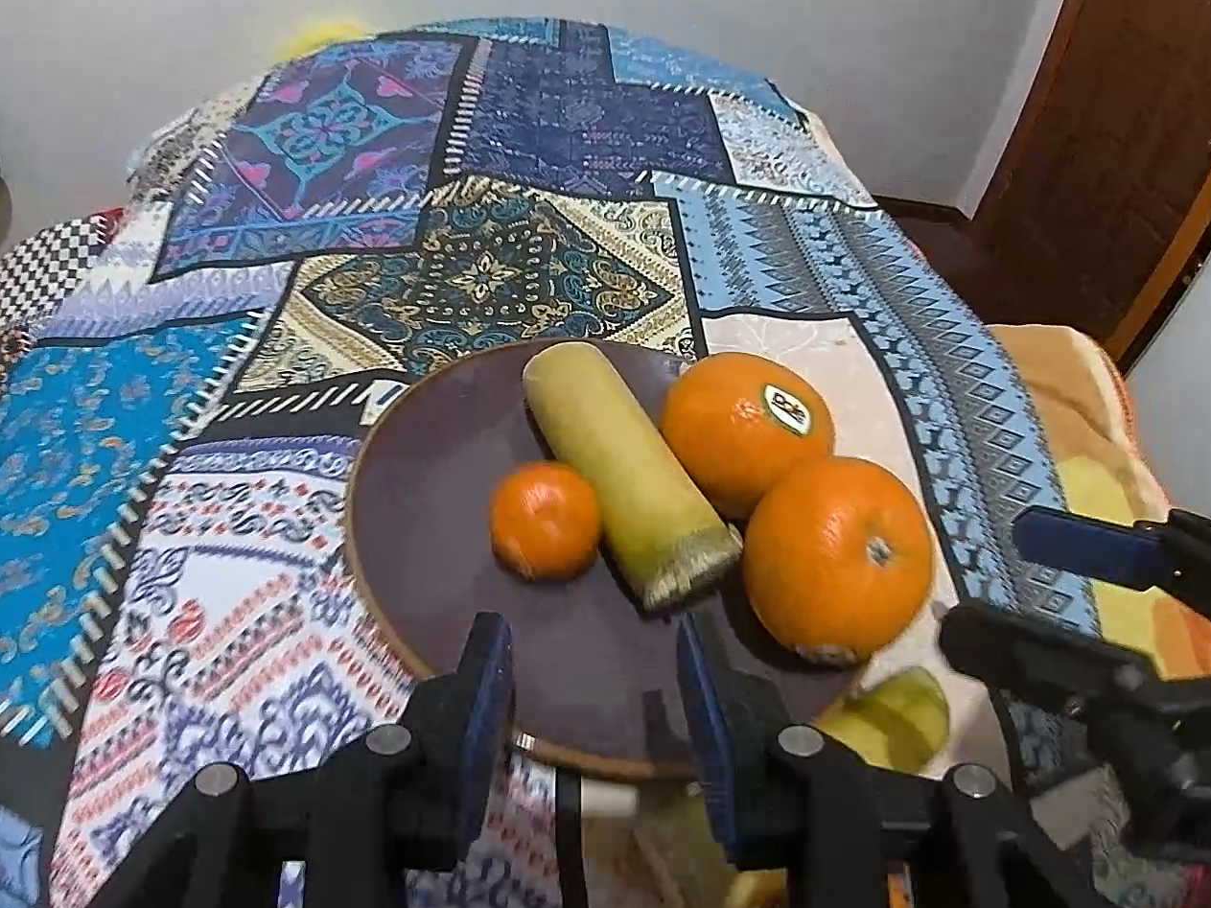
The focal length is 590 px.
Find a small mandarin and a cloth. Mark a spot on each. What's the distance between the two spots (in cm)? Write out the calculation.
Small mandarin: at (547, 519), depth ≈ 17.5 cm
Cloth: at (501, 150), depth ≈ 34.5 cm
Offset in the image plane ≈ 23.6 cm
Depth offset = 34.5 - 17.5 = 17.0 cm
Total distance = √(offset in the image plane² + depth offset²) = √(23.6² + 17.0²) = 29.1 cm
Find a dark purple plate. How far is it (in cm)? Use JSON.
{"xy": [434, 476], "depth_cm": 20.2}
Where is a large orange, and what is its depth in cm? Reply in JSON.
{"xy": [837, 559], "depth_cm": 15.3}
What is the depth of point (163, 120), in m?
0.818
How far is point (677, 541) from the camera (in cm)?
17.3
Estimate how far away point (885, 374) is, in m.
0.275
